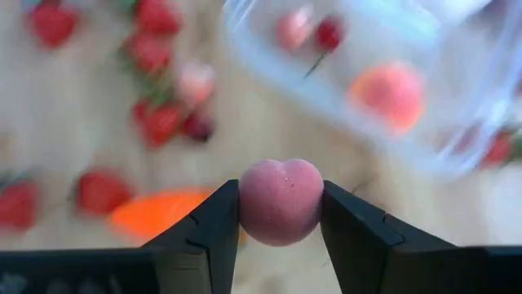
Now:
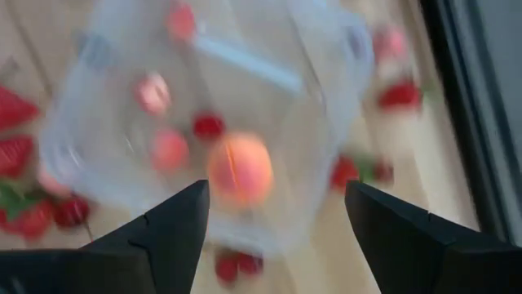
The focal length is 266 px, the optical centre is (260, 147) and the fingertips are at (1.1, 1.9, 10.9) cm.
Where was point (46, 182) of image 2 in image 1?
[183, 87]
